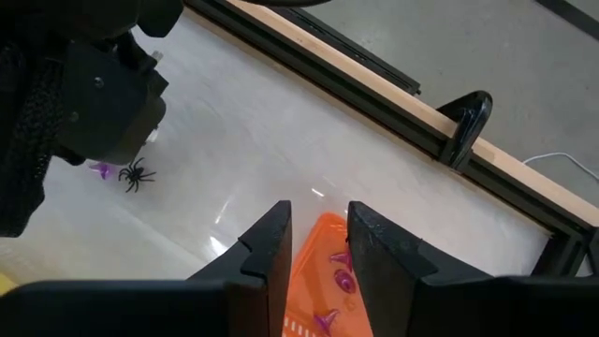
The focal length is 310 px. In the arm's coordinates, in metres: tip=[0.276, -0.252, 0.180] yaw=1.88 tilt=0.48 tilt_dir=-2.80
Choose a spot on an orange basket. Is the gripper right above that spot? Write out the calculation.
Orange basket: pixel (316, 296)
Spot straight below the gripper: (311, 209)
Error right in the picture ~ 0.005 m
Error up in the picture ~ -0.079 m
Picture right, in the arm's axes = (cos(yaw), sin(yaw)) = (cos(1.88), sin(1.88)) = (-0.304, 0.953)
Picture up, in the arm's axes = (-sin(yaw), cos(yaw)) = (-0.953, -0.304)
Move = error right * picture right + error up * picture up = 0.005 * (-0.304, 0.953) + (-0.079) * (-0.953, -0.304) = (0.074, 0.029) m
New position = tip + move = (0.276, -0.252) + (0.074, 0.029) = (0.350, -0.223) m
Length of the move = sqrt(0.074**2 + 0.029**2) = 0.079 m
Lined up (within 0.02 m)? 0.079 >= 0.02, so no
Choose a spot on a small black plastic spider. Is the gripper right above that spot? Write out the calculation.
Small black plastic spider: pixel (134, 172)
Spot straight below the gripper: (311, 209)
Error right in the picture ~ -0.166 m
Error up in the picture ~ 0.033 m
Picture right, in the arm's axes = (cos(yaw), sin(yaw)) = (cos(1.88), sin(1.88)) = (-0.304, 0.953)
Picture up, in the arm's axes = (-sin(yaw), cos(yaw)) = (-0.953, -0.304)
Move = error right * picture right + error up * picture up = -0.166 * (-0.304, 0.953) + 0.033 * (-0.953, -0.304) = (0.019, -0.168) m
New position = tip + move = (0.276, -0.252) + (0.019, -0.168) = (0.295, -0.420) m
Length of the move = sqrt(0.019**2 + (-0.168)**2) = 0.169 m
Lined up (within 0.02 m)? 0.169 >= 0.02, so no
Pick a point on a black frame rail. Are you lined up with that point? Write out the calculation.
Black frame rail: pixel (573, 240)
Spot straight below the gripper: (311, 209)
Error right in the picture ~ 0.242 m
Error up in the picture ~ -0.028 m
Picture right, in the arm's axes = (cos(yaw), sin(yaw)) = (cos(1.88), sin(1.88)) = (-0.304, 0.953)
Picture up, in the arm's axes = (-sin(yaw), cos(yaw)) = (-0.953, -0.304)
Move = error right * picture right + error up * picture up = 0.242 * (-0.304, 0.953) + (-0.028) * (-0.953, -0.304) = (-0.047, 0.239) m
New position = tip + move = (0.276, -0.252) + (-0.047, 0.239) = (0.229, -0.013) m
Length of the move = sqrt((-0.047)**2 + 0.239**2) = 0.244 m
Lined up (within 0.02 m)? 0.244 >= 0.02, so no
